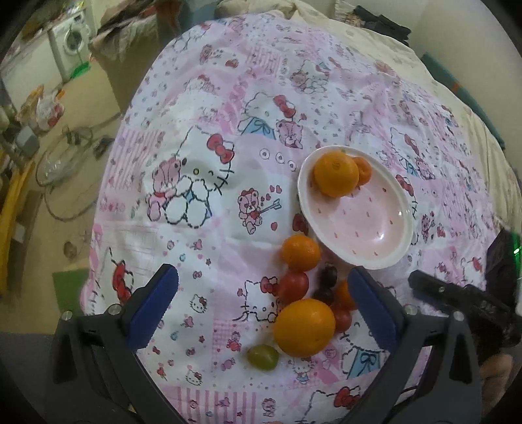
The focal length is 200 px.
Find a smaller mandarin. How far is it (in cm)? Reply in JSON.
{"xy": [364, 170], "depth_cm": 27.4}
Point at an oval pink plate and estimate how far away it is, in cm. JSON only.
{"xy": [401, 196], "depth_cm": 27.7}
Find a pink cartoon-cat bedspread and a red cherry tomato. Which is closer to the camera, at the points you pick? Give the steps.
Pink cartoon-cat bedspread: at (209, 108), depth ≈ 27.4 cm
Red cherry tomato: at (294, 284), depth ≈ 19.6 cm
Comparison: 19.6 < 27.4
Closer: red cherry tomato
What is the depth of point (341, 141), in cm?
30.9
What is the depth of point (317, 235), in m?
0.216
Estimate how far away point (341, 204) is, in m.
0.277
